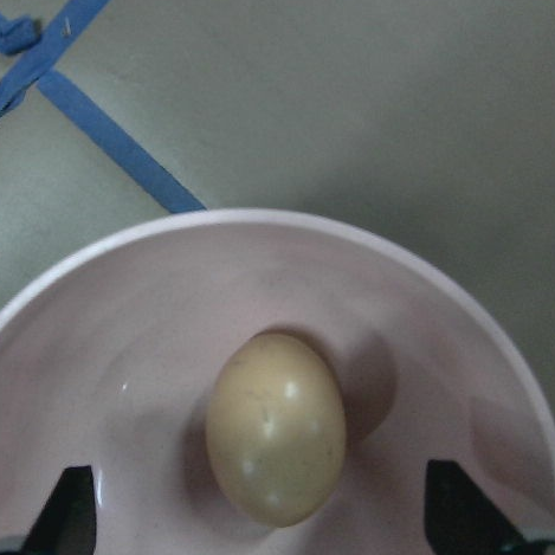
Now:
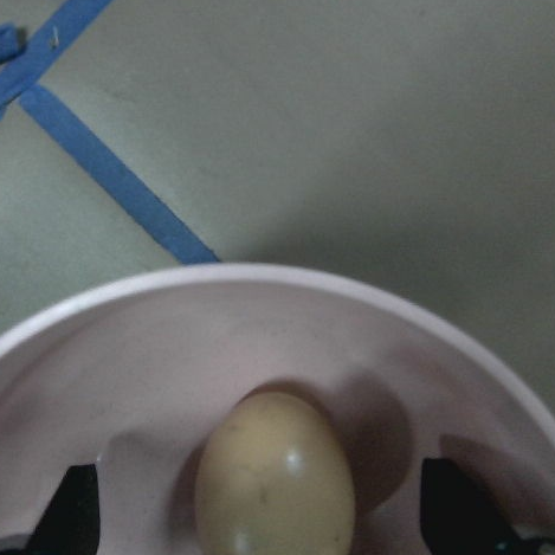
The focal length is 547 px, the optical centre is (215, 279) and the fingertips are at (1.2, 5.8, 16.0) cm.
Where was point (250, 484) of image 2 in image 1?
[254, 406]
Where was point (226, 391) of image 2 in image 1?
[230, 337]
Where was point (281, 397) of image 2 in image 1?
[280, 337]
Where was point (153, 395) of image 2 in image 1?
[165, 343]
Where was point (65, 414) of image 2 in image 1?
[88, 360]
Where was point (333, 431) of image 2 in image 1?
[328, 368]
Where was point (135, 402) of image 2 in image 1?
[149, 349]
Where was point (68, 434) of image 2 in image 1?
[91, 379]
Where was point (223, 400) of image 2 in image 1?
[227, 347]
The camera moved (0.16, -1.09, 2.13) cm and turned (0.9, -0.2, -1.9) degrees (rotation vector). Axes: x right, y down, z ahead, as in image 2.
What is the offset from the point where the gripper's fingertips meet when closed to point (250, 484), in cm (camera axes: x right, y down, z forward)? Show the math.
Match in image 1: (254, 406)
Lens distortion: small
With the camera's turn undone = (254, 406) rotated by (-0.9, 0.2, 1.9) degrees = (252, 416)
Parallax in y = 416 - 484 = -68 px
Pixels from centre = 416 - 279 = 137 px
Depth = (focal length * move down - pixels from centre * move ahead) / parallax = (547 * (-1.09) - 137 * 2.13) / (-68) = (-596.23 - 291.81) / (-68) = -888.04 / (-68) = 13.1 cm
Right of the camera = (x - centre x) * depth / focal length = (250 - 215) * 13.1 / 547 = 0.8 cm
Down from the camera = (y - centre y) * depth / focal length = (484 - 279) * 13.1 / 547 = 4.9 cm
Offset = (right, down, depth) - fingertips = (0.8, 4.9, 13.1) - (1.2, 5.8, 16.0) = (-0.4, -0.9, -2.9) cm
Between the fingers? maybe
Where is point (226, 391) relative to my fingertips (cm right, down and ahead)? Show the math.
Match in image 1: (230, 337)
Lens distortion: small
With the camera's turn undone = (230, 337) rotated by (-0.9, 0.2, 1.9) degrees = (230, 346)
Parallax in y = 346 - 391 = -45 px
Pixels from centre = 346 - 279 = 67 px
Depth = (focal length * move down - pixels from centre * move ahead) / parallax = (547 * (-1.09) - 67 * 2.13) / (-45) = (-596.23 - 142.71) / (-45) = -738.94 / (-45) = 16.4 cm
Right of the camera = (x - centre x) * depth / focal length = (226 - 215) * 16.4 / 547 = 0.3 cm
Down from the camera = (y - centre y) * depth / focal length = (391 - 279) * 16.4 / 547 = 3.4 cm
Offset = (right, down, depth) - fingertips = (0.3, 3.4, 16.4) - (1.2, 5.8, 16.0) = (-0.9, -2.4, 0.4) cm
Between the fingers? no
